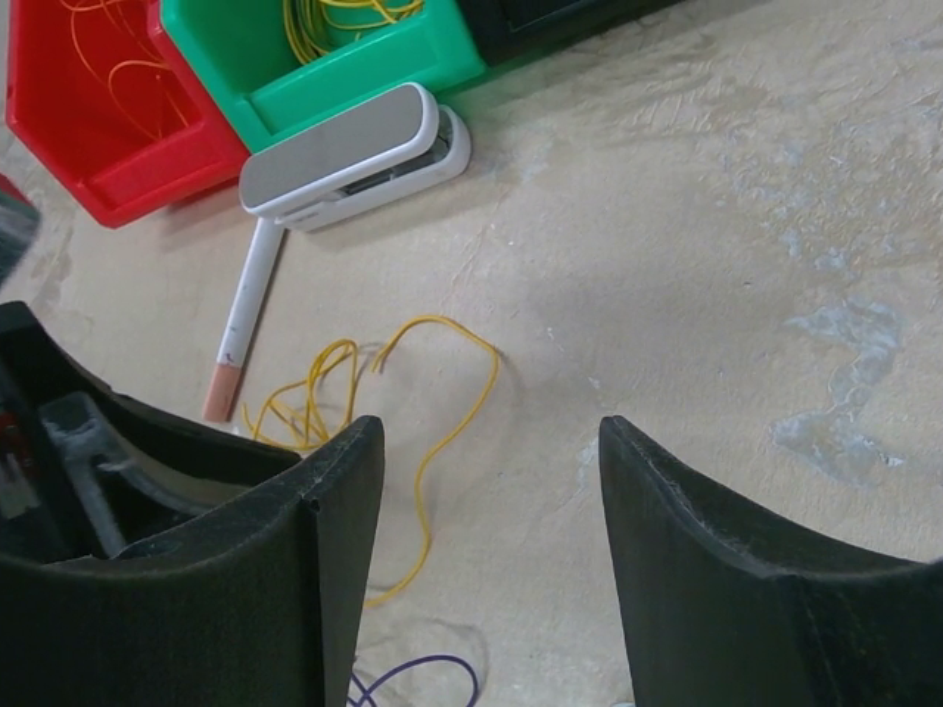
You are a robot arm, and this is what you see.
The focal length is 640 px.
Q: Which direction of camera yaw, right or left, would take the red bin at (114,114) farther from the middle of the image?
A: Right.
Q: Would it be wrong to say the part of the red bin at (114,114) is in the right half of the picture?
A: Yes.
